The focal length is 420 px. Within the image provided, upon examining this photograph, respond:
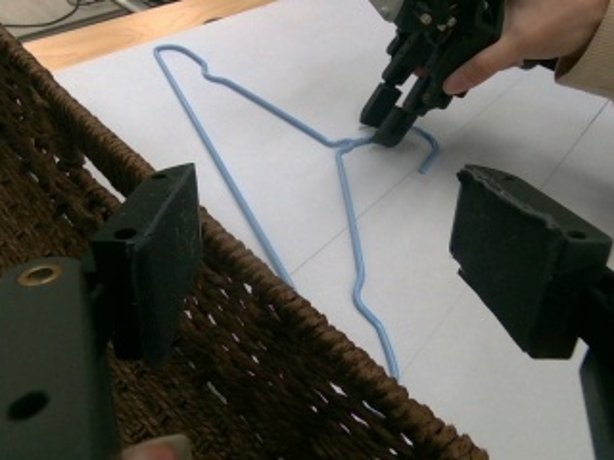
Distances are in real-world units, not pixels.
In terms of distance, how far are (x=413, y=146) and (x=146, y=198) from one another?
0.329 metres

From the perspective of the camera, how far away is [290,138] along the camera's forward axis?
1.193 ft

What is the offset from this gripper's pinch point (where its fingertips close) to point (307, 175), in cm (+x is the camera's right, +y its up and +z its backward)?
(-0.2, 4.0, -23.0)

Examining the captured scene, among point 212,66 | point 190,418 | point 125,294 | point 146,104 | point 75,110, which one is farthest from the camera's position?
point 212,66

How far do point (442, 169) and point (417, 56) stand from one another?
0.321 feet

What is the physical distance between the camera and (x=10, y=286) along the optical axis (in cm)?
7.0

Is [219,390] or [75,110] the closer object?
[75,110]

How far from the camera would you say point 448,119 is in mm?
421

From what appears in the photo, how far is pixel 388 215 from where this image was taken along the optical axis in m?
0.324

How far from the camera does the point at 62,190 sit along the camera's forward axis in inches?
9.19

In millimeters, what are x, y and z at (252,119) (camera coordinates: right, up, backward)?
(-49, 99, -372)

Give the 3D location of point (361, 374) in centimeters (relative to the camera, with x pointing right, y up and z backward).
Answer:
(1.5, -4.1, -11.8)

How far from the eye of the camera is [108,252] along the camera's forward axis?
75 millimetres

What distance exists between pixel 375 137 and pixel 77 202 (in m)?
0.242

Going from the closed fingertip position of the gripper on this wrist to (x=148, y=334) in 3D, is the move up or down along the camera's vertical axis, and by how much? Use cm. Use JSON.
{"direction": "down", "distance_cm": 2.5}

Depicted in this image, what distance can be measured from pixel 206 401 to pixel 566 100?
1.650 feet

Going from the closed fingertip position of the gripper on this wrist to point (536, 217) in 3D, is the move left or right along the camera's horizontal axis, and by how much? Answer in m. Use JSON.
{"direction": "right", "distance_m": 0.042}

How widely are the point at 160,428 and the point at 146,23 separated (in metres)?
0.467

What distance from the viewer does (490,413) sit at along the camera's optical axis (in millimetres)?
237

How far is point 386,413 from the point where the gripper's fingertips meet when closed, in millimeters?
60

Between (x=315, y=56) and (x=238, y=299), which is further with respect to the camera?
(x=315, y=56)

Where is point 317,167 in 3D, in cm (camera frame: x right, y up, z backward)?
(0.9, 5.2, -34.5)

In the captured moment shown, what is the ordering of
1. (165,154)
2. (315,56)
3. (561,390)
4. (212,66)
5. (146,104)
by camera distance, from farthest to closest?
(315,56), (212,66), (146,104), (165,154), (561,390)

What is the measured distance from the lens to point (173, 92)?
1.248 feet

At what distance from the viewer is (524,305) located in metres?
0.085

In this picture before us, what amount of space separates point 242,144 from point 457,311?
21.1 cm

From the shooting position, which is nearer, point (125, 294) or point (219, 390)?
point (125, 294)
